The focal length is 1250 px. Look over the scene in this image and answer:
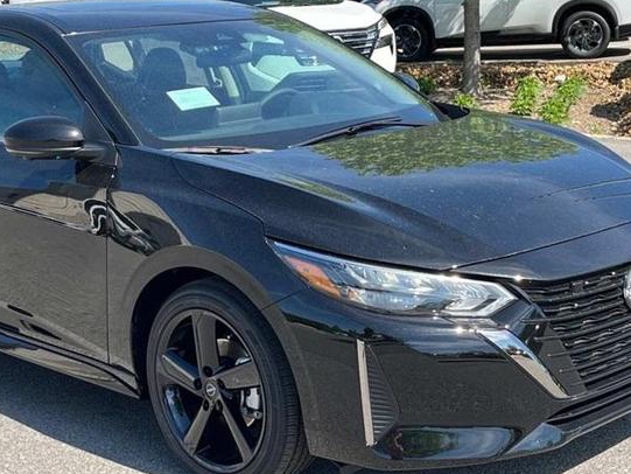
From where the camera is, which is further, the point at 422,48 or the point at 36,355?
the point at 422,48

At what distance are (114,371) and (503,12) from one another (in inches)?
611

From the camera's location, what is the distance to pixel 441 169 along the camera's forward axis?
4.37 meters

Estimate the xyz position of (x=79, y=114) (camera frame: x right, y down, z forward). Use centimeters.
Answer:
(-89, -46, 471)

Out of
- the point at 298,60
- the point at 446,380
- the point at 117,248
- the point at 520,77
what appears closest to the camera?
the point at 446,380

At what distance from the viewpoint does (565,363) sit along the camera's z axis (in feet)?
12.7

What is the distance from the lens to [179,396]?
4.42m

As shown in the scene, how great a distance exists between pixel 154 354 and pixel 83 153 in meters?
0.78

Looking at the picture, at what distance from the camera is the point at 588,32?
1900 centimetres

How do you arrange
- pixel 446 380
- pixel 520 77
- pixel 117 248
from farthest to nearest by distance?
pixel 520 77
pixel 117 248
pixel 446 380

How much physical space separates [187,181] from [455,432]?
4.13 feet

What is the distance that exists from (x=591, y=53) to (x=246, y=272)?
15.9 m

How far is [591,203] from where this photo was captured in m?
4.23

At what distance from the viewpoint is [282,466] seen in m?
4.06

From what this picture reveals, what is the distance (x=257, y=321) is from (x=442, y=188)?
2.51 feet

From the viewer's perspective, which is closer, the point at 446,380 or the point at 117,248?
the point at 446,380

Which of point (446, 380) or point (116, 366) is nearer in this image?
point (446, 380)

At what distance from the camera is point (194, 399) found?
4403 mm

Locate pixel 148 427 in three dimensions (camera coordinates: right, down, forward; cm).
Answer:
(-66, 75, 494)

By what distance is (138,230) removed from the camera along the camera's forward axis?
4.37m

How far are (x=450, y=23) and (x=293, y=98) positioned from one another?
1466cm

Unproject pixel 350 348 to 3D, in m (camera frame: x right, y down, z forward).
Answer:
(0.10, 0.33, 3.77)

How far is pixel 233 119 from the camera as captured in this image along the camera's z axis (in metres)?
4.82
